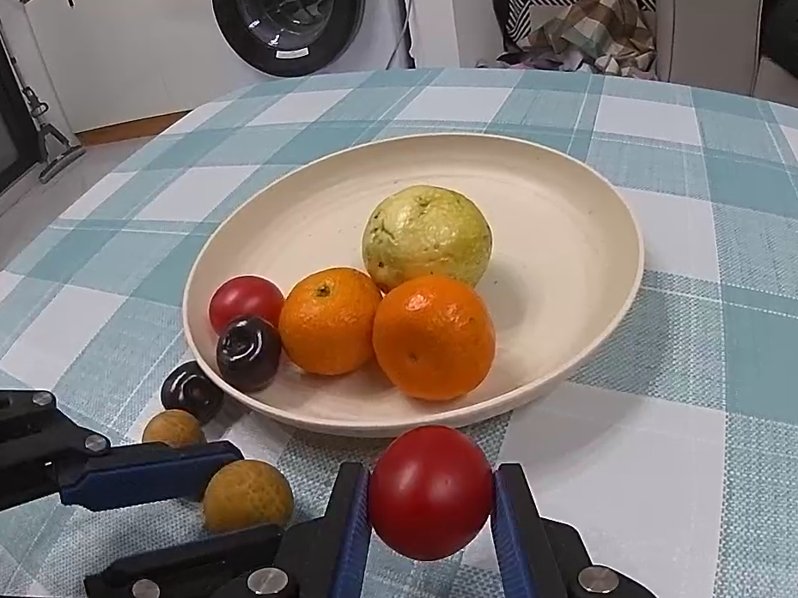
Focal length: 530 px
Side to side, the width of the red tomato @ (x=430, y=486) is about 3 centimetres.
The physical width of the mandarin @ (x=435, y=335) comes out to 4 centimetres.
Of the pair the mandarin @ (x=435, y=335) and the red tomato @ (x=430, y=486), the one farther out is the mandarin.
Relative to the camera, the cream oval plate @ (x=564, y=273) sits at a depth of 23 centimetres.
